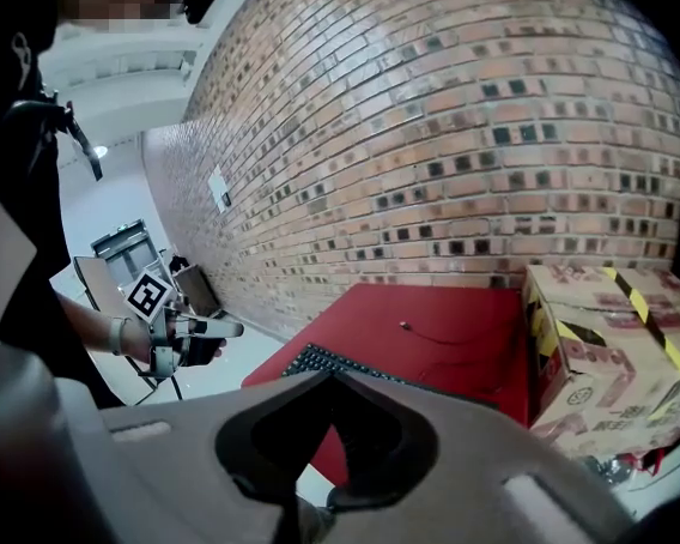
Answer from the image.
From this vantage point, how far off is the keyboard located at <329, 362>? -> 38.2 centimetres
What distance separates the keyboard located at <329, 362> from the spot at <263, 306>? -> 143.2 centimetres
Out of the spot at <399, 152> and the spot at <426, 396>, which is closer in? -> the spot at <426, 396>
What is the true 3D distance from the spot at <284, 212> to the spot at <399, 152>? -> 61.4 centimetres
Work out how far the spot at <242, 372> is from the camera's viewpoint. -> 145.5 centimetres
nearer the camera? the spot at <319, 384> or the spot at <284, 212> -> the spot at <319, 384>
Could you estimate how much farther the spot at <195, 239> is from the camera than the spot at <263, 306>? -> 51.6 centimetres
